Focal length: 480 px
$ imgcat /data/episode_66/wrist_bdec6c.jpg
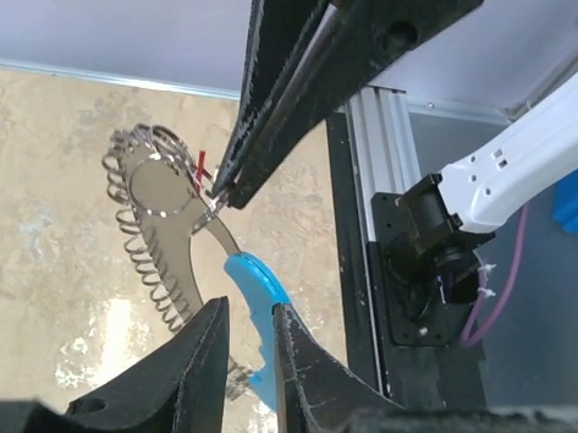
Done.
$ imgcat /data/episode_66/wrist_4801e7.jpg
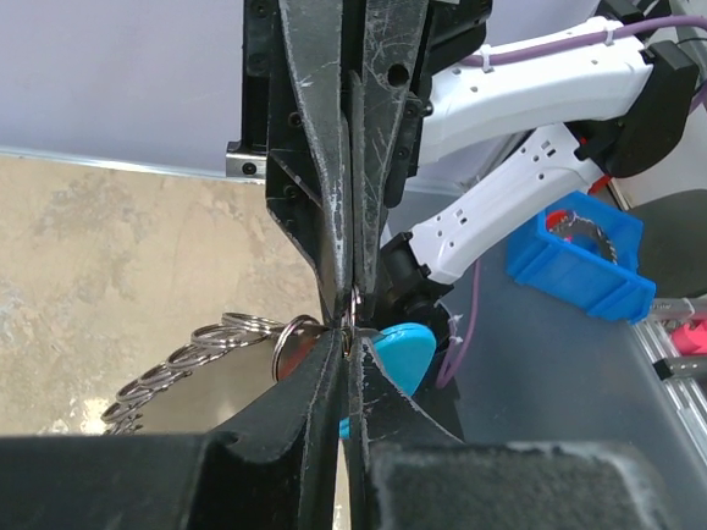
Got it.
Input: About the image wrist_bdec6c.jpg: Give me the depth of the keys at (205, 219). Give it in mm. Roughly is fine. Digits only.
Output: 167
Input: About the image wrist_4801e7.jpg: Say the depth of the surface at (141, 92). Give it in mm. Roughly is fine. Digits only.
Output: 628
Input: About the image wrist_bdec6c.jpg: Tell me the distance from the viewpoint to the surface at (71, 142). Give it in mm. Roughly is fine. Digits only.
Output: 566
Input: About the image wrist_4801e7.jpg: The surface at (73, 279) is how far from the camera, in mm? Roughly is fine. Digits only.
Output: 540
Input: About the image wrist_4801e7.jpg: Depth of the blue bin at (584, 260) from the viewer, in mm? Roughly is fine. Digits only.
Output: 692
